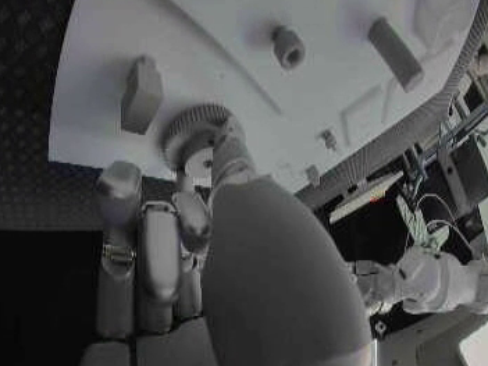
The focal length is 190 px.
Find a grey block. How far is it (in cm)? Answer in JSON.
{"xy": [141, 95], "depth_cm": 6.5}
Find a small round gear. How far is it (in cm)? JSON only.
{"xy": [195, 137], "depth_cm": 12.4}
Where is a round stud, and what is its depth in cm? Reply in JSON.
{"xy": [288, 46], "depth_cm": 6.6}
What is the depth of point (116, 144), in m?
0.111
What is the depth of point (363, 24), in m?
0.074
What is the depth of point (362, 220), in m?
2.338
